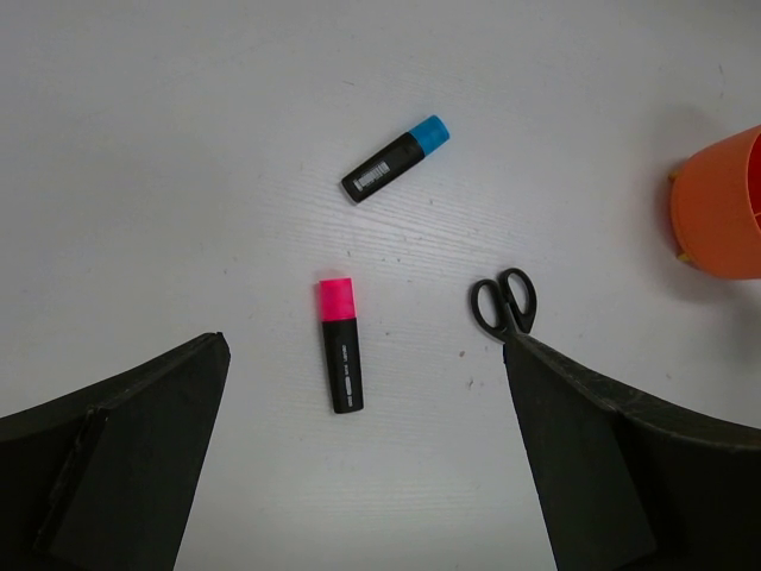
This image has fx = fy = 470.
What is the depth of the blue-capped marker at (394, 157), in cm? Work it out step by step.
True span ≈ 2.6 cm
Edges: (387, 146), (405, 172)
Span in pixels = √((405 - 387)² + (172 - 146)²) = 32 px
Distance = focal length · true span / span in pixels = 470 · 2.6 / 32 = 38.2 cm
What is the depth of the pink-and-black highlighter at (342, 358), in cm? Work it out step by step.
True span ≈ 10.2 cm
Edges: (334, 280), (349, 411)
Span in pixels = √((349 - 334)² + (411 - 280)²) = 132 px
Distance = focal length · true span / span in pixels = 470 · 10.2 / 132 = 36.3 cm
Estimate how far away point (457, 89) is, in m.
0.430
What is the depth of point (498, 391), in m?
0.415
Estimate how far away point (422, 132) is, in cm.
39.7
